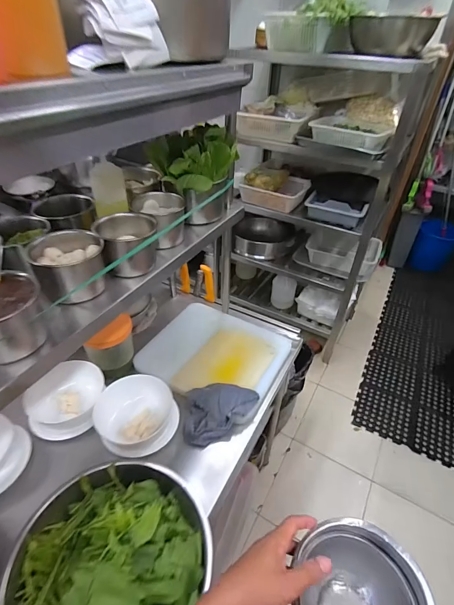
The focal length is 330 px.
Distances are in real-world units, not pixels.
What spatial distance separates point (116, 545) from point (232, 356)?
1.757ft

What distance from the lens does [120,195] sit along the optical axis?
0.700 m

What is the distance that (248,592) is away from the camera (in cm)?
41.0

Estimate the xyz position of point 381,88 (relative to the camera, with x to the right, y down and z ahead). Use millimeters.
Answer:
(785, -1087, 1698)

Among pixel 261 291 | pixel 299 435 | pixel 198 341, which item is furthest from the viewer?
pixel 261 291

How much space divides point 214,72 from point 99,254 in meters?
0.417

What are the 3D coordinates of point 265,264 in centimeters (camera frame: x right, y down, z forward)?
(25.3, -25.0, 220.5)

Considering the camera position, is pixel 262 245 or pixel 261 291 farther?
pixel 261 291

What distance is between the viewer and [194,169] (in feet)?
2.497

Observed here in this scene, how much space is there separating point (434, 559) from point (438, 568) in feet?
0.102

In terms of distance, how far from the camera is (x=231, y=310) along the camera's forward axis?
1.247 metres

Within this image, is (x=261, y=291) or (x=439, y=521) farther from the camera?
(x=261, y=291)

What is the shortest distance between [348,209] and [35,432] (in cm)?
159.8

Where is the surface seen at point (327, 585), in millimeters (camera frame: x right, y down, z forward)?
(149, 418, 493)

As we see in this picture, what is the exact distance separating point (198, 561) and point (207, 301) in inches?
34.02

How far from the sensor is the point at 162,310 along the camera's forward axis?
1.304 m

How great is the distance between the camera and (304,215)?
5.870ft

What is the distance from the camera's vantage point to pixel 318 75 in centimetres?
164.0

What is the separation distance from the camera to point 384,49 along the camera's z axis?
1249 mm

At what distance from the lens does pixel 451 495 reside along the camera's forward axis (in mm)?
1658

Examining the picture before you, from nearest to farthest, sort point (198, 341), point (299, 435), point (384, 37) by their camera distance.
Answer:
1. point (198, 341)
2. point (384, 37)
3. point (299, 435)

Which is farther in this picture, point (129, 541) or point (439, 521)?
point (439, 521)

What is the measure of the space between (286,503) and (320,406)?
0.615 m
